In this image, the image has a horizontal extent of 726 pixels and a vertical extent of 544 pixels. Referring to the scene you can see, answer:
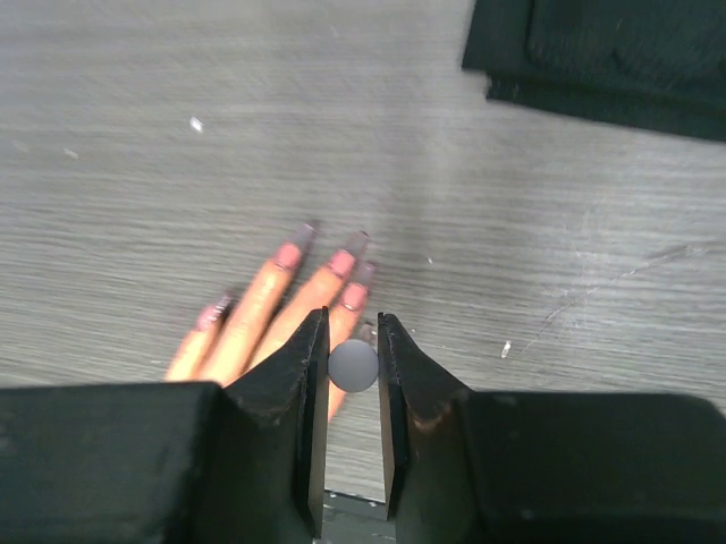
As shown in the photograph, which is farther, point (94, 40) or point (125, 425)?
point (94, 40)

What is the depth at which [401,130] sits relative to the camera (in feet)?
0.648

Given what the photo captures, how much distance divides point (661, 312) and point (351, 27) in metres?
0.182

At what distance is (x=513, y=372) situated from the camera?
206 mm

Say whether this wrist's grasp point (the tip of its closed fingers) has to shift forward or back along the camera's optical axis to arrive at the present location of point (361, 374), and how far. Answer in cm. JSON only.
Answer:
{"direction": "back", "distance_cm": 3.5}

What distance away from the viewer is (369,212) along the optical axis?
0.681ft

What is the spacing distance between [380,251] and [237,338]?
0.079 m

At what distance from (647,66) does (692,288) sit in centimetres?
9.1

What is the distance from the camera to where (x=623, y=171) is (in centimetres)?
18.0

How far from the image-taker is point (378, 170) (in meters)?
0.203

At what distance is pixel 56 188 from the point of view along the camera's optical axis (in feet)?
0.816

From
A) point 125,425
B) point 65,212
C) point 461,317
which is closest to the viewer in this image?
point 125,425

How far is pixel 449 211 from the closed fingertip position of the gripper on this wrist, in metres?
0.078

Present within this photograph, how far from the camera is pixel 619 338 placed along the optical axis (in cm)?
19.2

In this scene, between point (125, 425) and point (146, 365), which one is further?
point (146, 365)

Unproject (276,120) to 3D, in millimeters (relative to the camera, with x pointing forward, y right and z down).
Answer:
(210, -42, -72)

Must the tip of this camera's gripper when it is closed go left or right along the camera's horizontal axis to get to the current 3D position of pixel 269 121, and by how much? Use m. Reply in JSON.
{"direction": "left", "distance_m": 0.043}

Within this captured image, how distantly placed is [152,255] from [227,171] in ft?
0.215

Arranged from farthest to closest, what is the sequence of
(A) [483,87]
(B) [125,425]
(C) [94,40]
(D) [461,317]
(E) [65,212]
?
(E) [65,212], (C) [94,40], (D) [461,317], (A) [483,87], (B) [125,425]

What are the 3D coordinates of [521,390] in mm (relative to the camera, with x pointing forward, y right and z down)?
(206, 73, 55)

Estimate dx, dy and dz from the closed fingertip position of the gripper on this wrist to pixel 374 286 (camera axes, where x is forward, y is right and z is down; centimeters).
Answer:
(6.4, 0.8, -1.1)

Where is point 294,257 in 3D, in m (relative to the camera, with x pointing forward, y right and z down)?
(0.205, -0.032, -0.006)

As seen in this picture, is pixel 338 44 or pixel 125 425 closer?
pixel 125 425

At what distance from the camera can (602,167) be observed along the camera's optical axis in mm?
181

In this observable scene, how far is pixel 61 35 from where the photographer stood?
0.230 meters

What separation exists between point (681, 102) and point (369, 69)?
0.124m

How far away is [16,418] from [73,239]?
0.859ft
